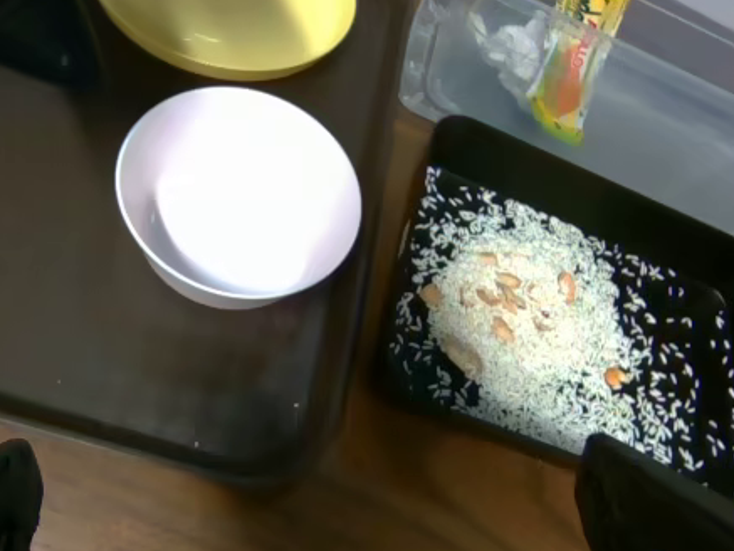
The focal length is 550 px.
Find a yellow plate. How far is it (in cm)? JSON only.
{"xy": [237, 32], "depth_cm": 36.5}
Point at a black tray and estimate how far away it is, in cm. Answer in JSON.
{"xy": [476, 152], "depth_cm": 35.7}
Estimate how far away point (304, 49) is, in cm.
36.7
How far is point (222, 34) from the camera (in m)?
0.361
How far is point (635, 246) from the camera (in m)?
0.380
